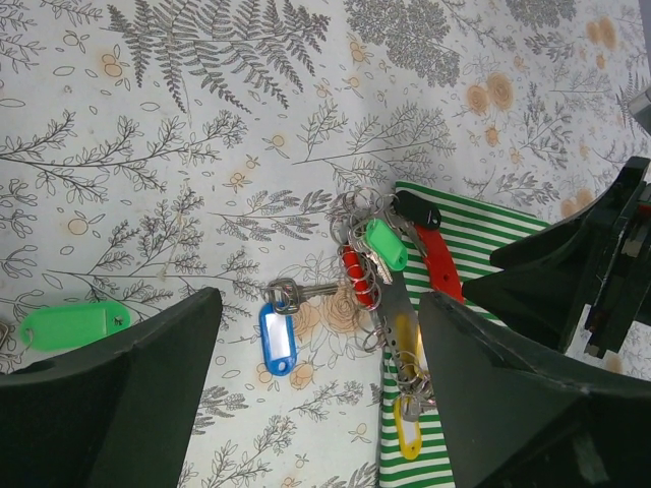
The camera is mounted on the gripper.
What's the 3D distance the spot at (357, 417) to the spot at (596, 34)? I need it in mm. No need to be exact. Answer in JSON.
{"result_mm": 583}
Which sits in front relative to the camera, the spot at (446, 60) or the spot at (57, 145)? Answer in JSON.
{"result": "spot at (57, 145)"}
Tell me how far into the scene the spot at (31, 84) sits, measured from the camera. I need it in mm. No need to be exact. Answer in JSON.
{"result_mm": 206}
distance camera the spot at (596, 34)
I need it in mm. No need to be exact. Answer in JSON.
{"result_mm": 524}
